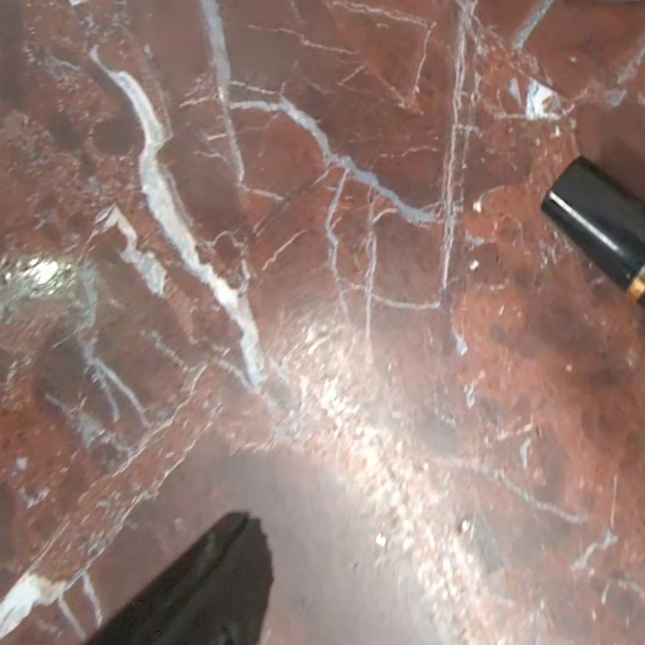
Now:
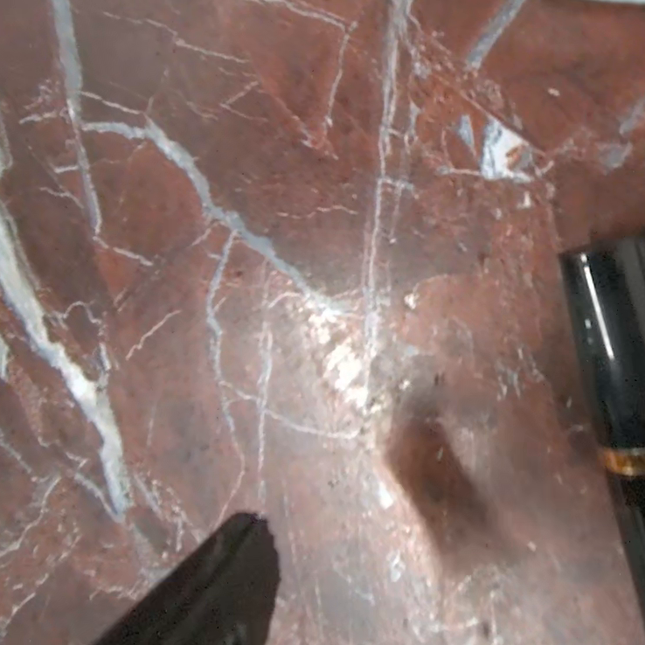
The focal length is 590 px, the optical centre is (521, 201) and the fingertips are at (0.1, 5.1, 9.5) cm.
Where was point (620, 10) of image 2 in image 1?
[615, 5]
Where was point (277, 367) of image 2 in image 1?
[380, 263]
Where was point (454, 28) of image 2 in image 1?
[504, 22]
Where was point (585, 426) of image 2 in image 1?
[603, 279]
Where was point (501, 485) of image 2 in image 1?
[545, 326]
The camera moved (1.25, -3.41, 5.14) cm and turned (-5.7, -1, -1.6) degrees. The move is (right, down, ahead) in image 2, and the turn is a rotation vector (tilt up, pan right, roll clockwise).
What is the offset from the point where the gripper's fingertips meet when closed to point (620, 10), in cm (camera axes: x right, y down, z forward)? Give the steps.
Same point in image 1: (615, 5)
Lens distortion: small, but non-square pixels can throw off triangulation
Estimated depth ≈ 10.7 cm
Right of the camera ≈ 1.8 cm
Down from the camera ≈ -3.2 cm
From the fingertips = (right, down, depth) - fingertips = (1.8, -3.2, 10.7) - (0.1, 5.1, 9.5) = (1.7, -8.3, 1.2) cm
Would closing now pinch that exact spot? no
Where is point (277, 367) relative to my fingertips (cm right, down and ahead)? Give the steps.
Same point in image 1: (380, 263)
Lens distortion: small
Corrected for the turn = (380, 263) rotated by (5.7, 1, 1.6) degrees = (391, 200)
Parallax in y = 200 - 367 = -167 px
Pixels from centre = 200 - 201 = -1 px
Depth = (focal length · move down - pixels from centre · move ahead) / parallax = (590 · (-3.41) - (-1) · 5.14) / (-167) = (-2011.9 - (-5.14)) / (-167) = -2006.76 / (-167) = 12.0 cm
Right of the camera ≈ -5.0 cm
Down from the camera ≈ 3.1 cm
From the fingertips = (right, down, depth) - fingertips = (-5.0, 3.1, 12.0) - (0.1, 5.1, 9.5) = (-5.1, -2.0, 2.5) cm
Would closing now pinch that exact spot? no
